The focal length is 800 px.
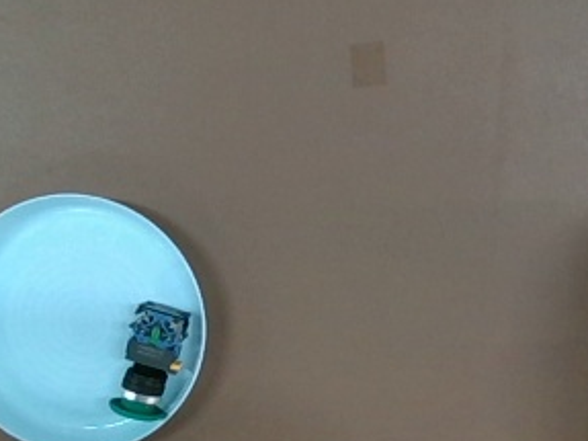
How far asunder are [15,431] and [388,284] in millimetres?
286

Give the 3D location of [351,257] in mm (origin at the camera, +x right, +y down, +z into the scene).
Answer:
(41, 26, 561)

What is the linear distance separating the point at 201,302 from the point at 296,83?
165 millimetres

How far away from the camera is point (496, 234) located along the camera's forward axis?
0.549 m

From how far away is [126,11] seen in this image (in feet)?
1.869

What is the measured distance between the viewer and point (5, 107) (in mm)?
582

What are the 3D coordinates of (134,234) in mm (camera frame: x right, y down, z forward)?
(-111, 11, 572)

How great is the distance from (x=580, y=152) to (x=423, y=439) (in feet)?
0.763

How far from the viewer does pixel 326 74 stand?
557mm

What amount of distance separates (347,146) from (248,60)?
0.090 meters

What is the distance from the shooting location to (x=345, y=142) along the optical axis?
0.558 meters

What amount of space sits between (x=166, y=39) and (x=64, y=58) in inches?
2.88

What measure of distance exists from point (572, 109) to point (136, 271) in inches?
12.83

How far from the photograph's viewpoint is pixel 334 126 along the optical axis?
1.830 ft

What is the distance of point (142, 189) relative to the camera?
575 millimetres

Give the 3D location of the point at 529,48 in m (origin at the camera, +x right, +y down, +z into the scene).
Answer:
(0.162, -0.118, 0.541)

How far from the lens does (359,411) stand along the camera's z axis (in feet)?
1.856

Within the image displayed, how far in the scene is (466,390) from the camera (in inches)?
21.91
